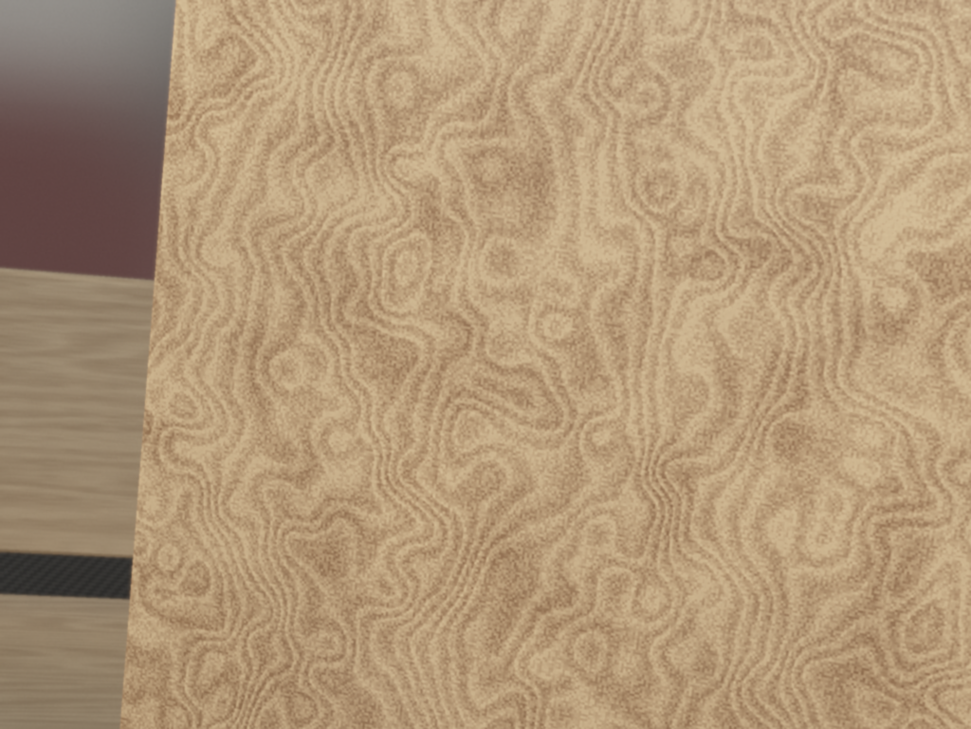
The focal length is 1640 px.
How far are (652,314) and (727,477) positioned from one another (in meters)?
0.032

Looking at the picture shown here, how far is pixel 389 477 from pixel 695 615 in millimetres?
62

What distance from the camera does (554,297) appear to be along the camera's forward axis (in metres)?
0.295

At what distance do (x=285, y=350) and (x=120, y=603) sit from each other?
1730 mm

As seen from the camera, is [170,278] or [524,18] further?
[170,278]

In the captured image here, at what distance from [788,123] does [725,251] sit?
24 mm

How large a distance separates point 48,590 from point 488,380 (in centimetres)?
317.7

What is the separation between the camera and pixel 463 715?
0.312 metres

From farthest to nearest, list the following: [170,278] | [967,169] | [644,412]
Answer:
[170,278] > [644,412] > [967,169]

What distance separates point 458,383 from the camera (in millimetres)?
302

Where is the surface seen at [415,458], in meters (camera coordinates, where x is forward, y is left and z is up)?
(0.306, 0.013, -0.018)

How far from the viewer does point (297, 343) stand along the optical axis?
0.309 meters

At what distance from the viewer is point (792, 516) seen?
0.290 meters

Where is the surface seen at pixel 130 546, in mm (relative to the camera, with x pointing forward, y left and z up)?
(1956, 423, -216)

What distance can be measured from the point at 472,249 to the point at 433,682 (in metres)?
0.083

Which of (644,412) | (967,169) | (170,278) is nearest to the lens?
(967,169)

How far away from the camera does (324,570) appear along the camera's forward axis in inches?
12.39

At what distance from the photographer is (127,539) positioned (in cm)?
195.4

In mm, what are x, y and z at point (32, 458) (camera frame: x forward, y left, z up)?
(1912, 527, -110)

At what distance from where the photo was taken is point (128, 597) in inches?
131.23

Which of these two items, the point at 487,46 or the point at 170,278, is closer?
the point at 487,46

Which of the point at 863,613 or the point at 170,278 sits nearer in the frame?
the point at 863,613

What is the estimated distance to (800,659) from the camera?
11.54 inches
